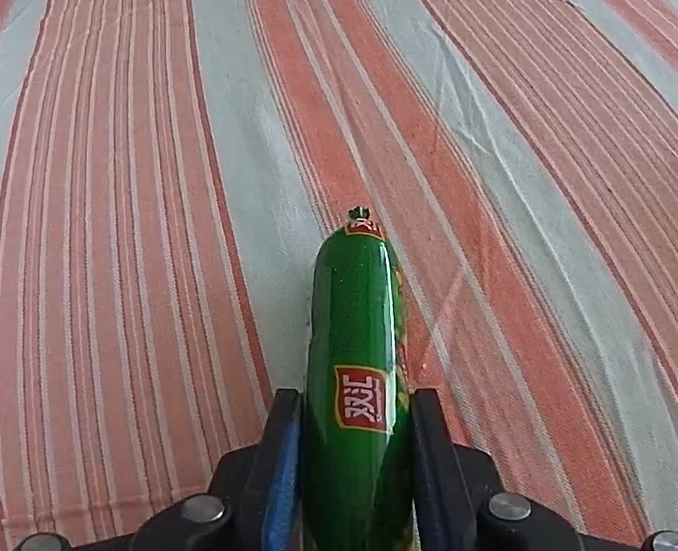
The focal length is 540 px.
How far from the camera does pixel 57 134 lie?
186 millimetres

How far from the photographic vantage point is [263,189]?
16.9cm

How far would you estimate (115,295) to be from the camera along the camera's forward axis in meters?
0.148

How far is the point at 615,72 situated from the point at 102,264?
223 mm

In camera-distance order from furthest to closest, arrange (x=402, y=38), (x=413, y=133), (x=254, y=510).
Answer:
(x=402, y=38), (x=413, y=133), (x=254, y=510)

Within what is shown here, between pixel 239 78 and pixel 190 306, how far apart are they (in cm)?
10.2

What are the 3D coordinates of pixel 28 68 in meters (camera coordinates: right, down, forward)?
(-0.149, -0.098, 0.212)

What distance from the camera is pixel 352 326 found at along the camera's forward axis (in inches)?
4.50

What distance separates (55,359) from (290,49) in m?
0.151

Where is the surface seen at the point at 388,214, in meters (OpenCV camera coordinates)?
(0.015, -0.019, 0.164)

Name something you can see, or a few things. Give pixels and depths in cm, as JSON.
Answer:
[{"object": "striped tablecloth", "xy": [522, 35], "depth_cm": 22.1}, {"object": "green sausage", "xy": [356, 359], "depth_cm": 11.0}]

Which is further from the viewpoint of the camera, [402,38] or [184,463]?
[402,38]

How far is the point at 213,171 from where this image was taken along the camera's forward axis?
0.173 metres

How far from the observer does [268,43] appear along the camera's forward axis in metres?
0.213

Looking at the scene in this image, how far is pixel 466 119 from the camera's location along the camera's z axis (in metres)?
0.187

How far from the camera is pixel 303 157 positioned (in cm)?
17.7

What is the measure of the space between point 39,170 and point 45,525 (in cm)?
12.6

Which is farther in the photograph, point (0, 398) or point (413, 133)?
point (413, 133)
